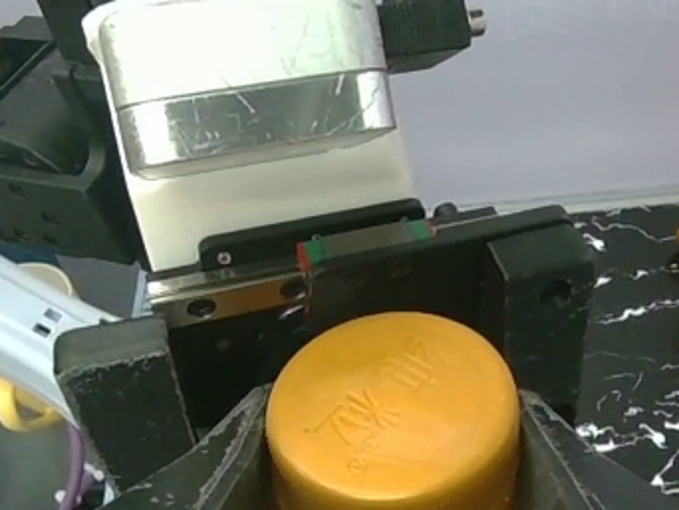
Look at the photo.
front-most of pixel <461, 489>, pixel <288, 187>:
Pixel <461, 489>
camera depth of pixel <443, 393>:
11.4 cm
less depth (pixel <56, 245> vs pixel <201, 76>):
Pixel <201, 76>
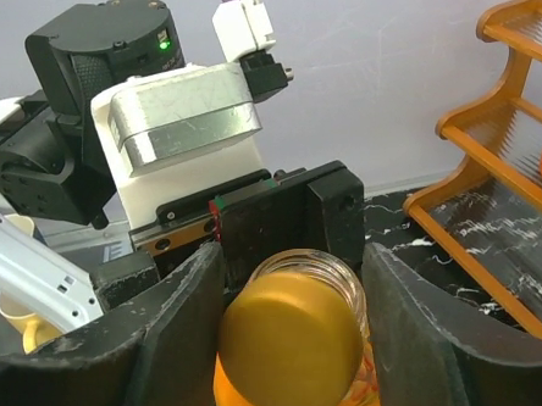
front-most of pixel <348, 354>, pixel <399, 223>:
Pixel <348, 354>
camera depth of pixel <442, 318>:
8.5 cm
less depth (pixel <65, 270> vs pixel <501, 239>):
Pixel <65, 270>
